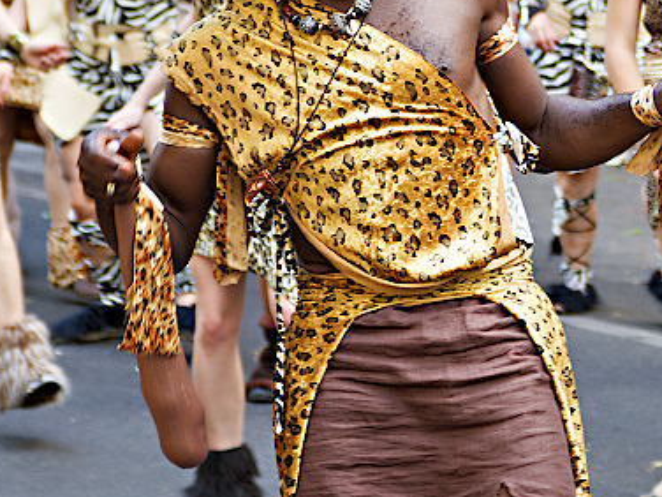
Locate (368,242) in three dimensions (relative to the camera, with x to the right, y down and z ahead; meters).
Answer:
(0.06, -0.01, 3.57)

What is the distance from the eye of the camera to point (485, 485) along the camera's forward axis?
11.6 feet

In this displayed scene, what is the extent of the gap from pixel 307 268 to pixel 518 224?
38cm

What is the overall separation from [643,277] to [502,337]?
5919mm

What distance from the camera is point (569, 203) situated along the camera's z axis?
341 inches

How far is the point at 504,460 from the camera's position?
354 centimetres

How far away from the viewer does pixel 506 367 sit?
3.59 meters

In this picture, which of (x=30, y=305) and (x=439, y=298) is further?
(x=30, y=305)

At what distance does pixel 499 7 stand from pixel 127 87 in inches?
165

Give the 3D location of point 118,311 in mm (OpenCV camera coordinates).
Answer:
(-852, 251, 8614)

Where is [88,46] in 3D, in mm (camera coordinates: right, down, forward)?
(-883, -738, 7791)

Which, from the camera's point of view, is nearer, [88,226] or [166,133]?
[166,133]

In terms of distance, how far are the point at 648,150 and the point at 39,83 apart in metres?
4.80

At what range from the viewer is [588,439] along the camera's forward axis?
688 centimetres

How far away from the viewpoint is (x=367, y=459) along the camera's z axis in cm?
358

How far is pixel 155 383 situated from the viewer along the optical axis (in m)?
3.70

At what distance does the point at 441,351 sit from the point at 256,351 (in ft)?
15.5

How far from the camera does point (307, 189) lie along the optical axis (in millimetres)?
3605

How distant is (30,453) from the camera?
22.9ft

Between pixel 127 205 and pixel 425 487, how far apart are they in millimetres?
706

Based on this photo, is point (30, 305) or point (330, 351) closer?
point (330, 351)
